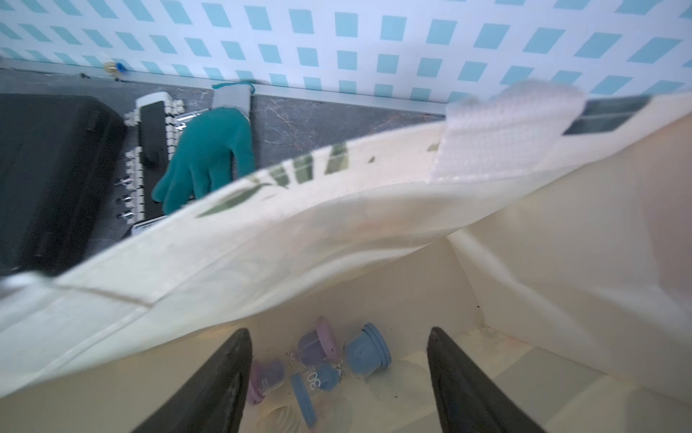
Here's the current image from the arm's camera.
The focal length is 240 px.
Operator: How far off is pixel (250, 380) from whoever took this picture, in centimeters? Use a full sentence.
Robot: Pixel (250, 380) sits 26.8 cm from the camera.
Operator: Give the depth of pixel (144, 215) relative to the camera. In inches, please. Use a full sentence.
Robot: Pixel (144, 215) sits 13.3 in from the camera.
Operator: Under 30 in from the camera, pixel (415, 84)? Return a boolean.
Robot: true
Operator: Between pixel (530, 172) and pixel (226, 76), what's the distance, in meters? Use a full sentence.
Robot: The Euclidean distance from pixel (530, 172) to pixel (226, 76) measures 0.488 m.
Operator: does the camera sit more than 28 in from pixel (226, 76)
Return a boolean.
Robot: false
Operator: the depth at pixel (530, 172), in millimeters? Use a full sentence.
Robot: Relative to the camera, pixel (530, 172) sits at a depth of 93 mm.
